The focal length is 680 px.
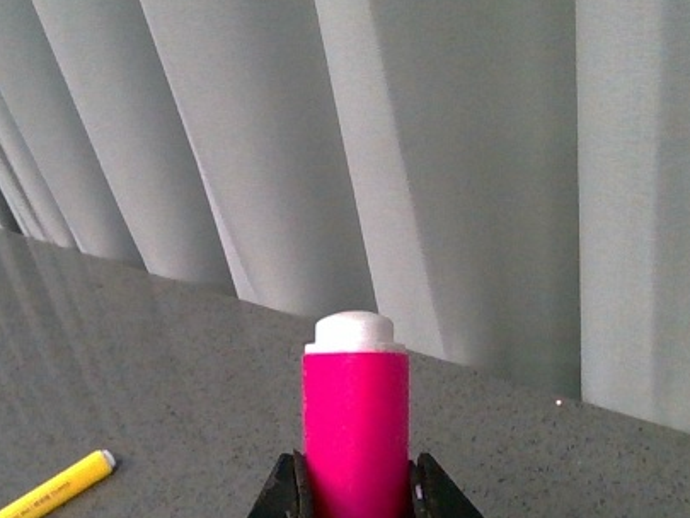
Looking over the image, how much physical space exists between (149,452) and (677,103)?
1.070ft

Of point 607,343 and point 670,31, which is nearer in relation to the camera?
point 670,31

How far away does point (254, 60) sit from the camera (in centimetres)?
43.7

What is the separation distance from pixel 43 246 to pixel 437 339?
0.57 meters

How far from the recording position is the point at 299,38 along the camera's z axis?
0.43m

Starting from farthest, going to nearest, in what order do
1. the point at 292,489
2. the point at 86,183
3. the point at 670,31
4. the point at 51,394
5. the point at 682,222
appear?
the point at 86,183, the point at 51,394, the point at 682,222, the point at 670,31, the point at 292,489

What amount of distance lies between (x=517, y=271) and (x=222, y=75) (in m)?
0.22

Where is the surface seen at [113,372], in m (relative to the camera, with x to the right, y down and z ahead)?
(-0.176, 0.086, 0.495)

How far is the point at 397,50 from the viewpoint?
0.35 metres

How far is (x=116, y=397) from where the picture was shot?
1.518ft

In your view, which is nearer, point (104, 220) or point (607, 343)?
point (607, 343)

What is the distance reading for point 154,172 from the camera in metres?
0.58

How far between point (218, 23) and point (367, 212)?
0.15 m

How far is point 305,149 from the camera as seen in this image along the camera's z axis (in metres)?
0.47

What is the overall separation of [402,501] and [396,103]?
0.30 m

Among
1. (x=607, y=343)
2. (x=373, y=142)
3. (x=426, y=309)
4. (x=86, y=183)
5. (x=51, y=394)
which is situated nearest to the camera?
(x=607, y=343)

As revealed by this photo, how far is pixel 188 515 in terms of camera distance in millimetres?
344

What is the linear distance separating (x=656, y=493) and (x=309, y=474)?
0.880 ft

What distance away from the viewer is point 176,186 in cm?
57.7

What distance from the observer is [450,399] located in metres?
0.39

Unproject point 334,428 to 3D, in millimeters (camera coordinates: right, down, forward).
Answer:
(-1, 22, 88)

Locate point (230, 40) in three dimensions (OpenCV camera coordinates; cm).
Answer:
(-7.2, -13.6, 43.2)

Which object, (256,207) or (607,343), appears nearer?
(607,343)
